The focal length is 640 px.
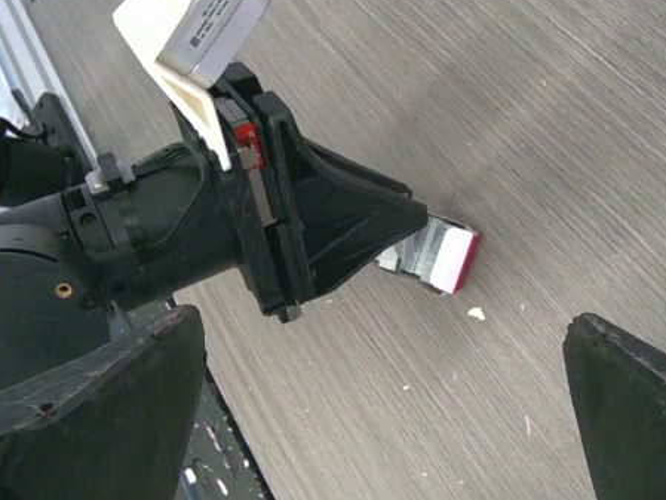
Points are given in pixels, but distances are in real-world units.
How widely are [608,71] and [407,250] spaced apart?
0.474ft

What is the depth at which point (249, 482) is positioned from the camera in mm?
443

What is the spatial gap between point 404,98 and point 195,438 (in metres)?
0.286

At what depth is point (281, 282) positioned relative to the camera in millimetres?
290

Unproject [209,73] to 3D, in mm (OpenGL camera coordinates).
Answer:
(-42, 62, -228)

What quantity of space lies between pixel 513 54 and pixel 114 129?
37.7cm

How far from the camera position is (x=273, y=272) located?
27.7 cm

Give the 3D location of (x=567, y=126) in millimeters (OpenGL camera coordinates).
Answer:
(124, 65, -329)

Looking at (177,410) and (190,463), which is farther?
(190,463)

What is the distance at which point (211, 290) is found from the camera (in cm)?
48.9

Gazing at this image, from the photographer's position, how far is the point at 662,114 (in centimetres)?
29.9

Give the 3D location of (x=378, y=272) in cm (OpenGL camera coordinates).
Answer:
(2.9, -1.4, -39.5)

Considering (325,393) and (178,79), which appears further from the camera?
(325,393)

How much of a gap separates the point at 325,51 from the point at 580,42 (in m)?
0.179

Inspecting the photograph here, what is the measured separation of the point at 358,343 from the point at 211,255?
154mm

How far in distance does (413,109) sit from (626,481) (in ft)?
1.025

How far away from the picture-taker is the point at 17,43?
717 mm

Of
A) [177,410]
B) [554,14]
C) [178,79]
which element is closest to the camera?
[177,410]

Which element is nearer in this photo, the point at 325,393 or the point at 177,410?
the point at 177,410

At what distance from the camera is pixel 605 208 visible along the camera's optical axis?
1.024 feet

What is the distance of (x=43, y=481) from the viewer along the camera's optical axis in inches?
3.38

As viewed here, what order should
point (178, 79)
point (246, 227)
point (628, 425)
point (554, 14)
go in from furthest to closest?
point (554, 14) > point (246, 227) > point (178, 79) > point (628, 425)

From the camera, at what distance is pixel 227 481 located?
0.456 m
